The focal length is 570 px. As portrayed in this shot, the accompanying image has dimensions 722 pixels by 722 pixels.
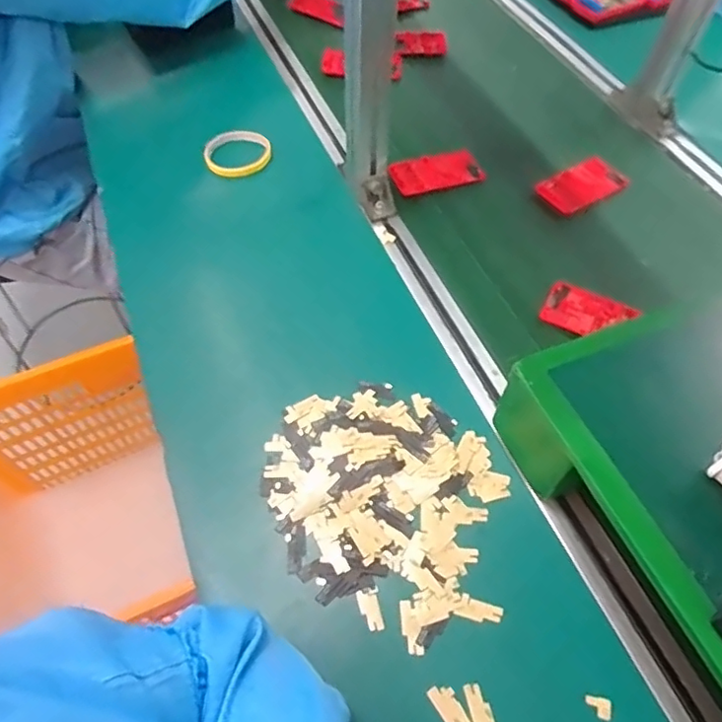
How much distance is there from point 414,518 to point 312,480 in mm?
98

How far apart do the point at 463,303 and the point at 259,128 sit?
1.486 ft

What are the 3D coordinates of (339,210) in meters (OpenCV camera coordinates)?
(-0.029, -0.208, 0.792)

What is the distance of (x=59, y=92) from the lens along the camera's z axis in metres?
0.824

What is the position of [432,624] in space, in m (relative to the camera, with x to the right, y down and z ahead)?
(0.057, 0.212, 0.460)

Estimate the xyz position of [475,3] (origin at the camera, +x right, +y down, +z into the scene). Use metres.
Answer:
(0.190, -0.591, 0.946)

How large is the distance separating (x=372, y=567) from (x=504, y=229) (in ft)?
1.410

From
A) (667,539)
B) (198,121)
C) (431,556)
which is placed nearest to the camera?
(667,539)

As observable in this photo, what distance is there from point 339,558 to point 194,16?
805mm

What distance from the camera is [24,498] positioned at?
117.0 centimetres

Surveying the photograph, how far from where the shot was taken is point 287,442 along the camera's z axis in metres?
0.547

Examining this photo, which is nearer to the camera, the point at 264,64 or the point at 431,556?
the point at 431,556

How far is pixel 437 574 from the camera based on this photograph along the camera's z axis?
1.577 ft

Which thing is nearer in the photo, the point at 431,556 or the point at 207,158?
the point at 431,556

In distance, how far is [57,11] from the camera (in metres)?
0.750

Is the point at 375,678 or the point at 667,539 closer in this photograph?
the point at 667,539

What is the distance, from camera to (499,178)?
734mm

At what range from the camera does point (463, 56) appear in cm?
93.8

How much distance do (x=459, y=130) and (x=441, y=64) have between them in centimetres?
12.8

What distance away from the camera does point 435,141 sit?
2.844 ft

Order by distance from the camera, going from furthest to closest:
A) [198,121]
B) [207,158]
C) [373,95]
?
[198,121], [207,158], [373,95]

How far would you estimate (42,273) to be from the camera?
976mm

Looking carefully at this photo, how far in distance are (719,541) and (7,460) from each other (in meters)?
1.160
